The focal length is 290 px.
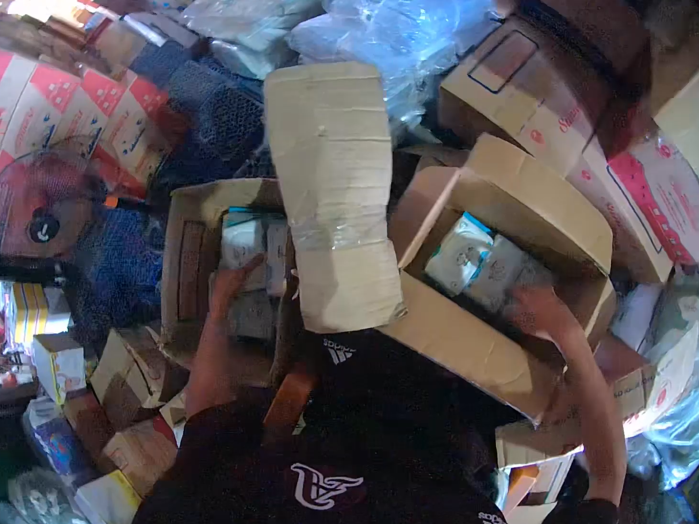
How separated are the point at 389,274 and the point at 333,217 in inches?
4.45

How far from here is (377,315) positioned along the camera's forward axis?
0.394 metres

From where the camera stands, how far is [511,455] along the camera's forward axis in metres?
0.333

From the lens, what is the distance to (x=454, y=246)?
594mm

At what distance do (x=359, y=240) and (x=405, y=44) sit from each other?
1.655ft

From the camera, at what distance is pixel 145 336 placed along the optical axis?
0.853 metres

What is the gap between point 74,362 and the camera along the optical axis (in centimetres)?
72.2

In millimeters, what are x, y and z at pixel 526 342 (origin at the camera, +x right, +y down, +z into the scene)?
(279, 123, 387)

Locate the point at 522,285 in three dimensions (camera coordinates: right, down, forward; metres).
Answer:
(0.376, 0.050, 0.557)

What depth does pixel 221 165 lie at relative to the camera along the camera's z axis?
121.8 centimetres

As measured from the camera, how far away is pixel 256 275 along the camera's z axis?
597 millimetres

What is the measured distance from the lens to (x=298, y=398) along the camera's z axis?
1.414ft

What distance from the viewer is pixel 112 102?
73.3cm

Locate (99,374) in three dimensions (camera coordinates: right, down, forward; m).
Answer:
(-0.958, 0.438, 0.764)
